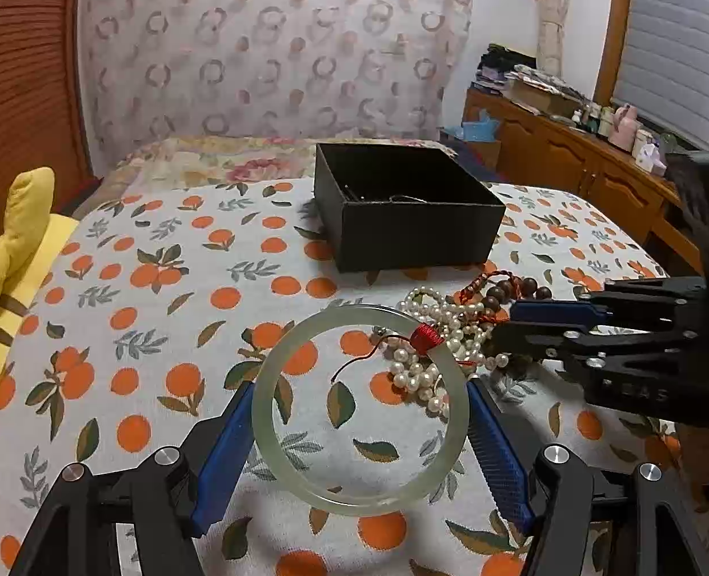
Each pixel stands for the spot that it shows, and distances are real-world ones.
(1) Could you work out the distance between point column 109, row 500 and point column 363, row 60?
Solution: Somewhere around 2214 millimetres.
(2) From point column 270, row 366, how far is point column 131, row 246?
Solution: The distance is about 232 millimetres.
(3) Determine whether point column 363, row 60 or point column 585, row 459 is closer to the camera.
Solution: Closer: point column 585, row 459
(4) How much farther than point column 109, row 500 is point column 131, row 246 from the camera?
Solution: Just about 205 millimetres.
